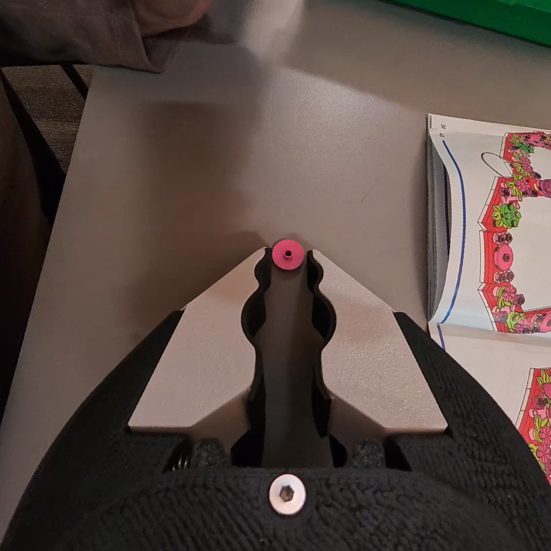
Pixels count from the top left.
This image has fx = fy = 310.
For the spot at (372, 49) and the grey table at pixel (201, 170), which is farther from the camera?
That's the spot at (372, 49).
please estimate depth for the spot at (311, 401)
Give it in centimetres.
13.5 centimetres, roughly.
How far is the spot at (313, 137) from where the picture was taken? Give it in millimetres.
Roughly 180 millimetres.
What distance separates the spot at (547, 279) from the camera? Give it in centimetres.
Depth: 13.2 centimetres.
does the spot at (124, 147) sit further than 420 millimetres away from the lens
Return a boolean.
false
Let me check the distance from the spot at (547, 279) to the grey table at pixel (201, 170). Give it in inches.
approx 7.0 inches
